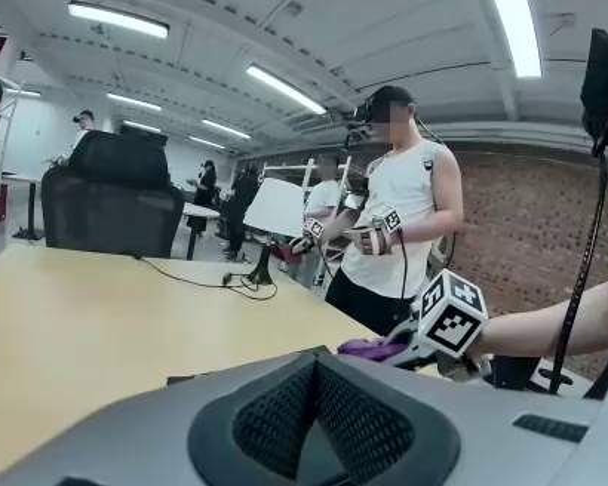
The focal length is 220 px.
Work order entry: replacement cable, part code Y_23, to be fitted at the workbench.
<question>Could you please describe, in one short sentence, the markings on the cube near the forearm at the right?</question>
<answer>The cube has blocky black-and-white square marker patterns on its faces.</answer>
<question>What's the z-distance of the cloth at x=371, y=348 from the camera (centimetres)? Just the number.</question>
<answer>33.5</answer>
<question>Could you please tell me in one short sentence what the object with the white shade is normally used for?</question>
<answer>It is a lamp, normally used to give light.</answer>
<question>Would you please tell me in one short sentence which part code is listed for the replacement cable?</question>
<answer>The part code listed for the replacement cable is Y_23.</answer>
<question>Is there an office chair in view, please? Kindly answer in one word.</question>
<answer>Yes</answer>
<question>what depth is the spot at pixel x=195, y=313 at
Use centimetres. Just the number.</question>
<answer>47.8</answer>
